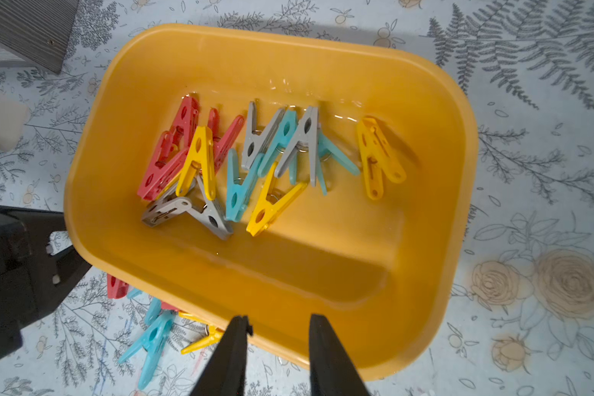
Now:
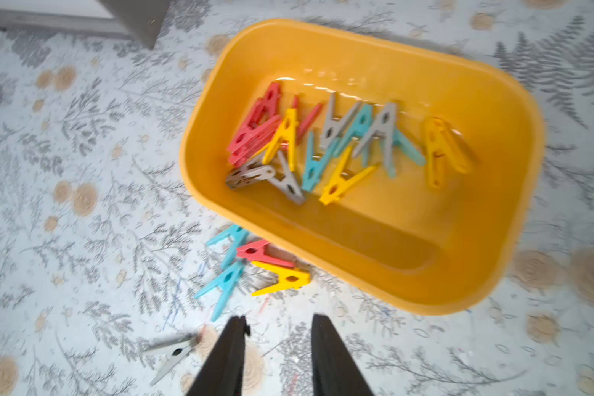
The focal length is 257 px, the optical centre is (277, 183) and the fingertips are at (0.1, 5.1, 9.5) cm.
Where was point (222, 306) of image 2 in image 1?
[152, 368]
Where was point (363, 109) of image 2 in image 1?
[287, 116]
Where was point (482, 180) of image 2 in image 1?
[422, 185]
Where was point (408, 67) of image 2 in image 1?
[324, 64]
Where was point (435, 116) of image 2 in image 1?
[368, 115]
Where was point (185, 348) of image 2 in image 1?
out of view
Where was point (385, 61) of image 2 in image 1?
[299, 60]
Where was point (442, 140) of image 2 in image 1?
[373, 143]
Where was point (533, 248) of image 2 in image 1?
[491, 258]
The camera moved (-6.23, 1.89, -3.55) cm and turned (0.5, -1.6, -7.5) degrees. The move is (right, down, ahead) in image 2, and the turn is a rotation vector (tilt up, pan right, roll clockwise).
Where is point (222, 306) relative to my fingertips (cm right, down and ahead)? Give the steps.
In image 1: (152, 368)
Lens distortion: small
Without the rotation = (152, 368) rotated by (-0.5, 1.6, 7.5) degrees = (137, 351)
Disparity in x = 137 − 222 = -85 px
Pixels from centre = 137 − 277 = -140 px
Depth = (focal length × move right − pixels from centre × move ahead) ÷ disparity = (257 × (-6.23) − (-140) × (-3.55)) ÷ (-85) = (-1601.11 − 497) ÷ (-85) = -2098.11 ÷ (-85) = 24.7 cm
Right of the camera ≈ -5.3 cm
Down from the camera ≈ 11.0 cm
Offset = (right, down, depth) − fingertips = (-5.3, 11.0, 24.7) − (0.1, 5.1, 9.5) = (-5.4, 5.9, 15.2) cm
Would closing now pinch that exact spot? no
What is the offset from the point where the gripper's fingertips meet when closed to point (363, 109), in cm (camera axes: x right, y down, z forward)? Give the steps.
In image 1: (287, 116)
Lens distortion: small
Without the rotation = (287, 116) rotated by (-0.5, 1.6, 7.5) degrees = (303, 121)
Disparity in x = 303 − 363 = -60 px
Pixels from centre = 303 − 277 = 26 px
Depth = (focal length × move right − pixels from centre × move ahead) ÷ disparity = (257 × (-6.23) − 26 × (-3.55)) ÷ (-60) = (-1601.11 − (-92.3)) ÷ (-60) = -1508.81 ÷ (-60) = 25.1 cm
Right of the camera ≈ 8.5 cm
Down from the camera ≈ -6.8 cm
Offset = (right, down, depth) − fingertips = (8.5, -6.8, 25.1) − (0.1, 5.1, 9.5) = (8.4, -11.9, 15.6) cm
Would closing now pinch that exact spot? no
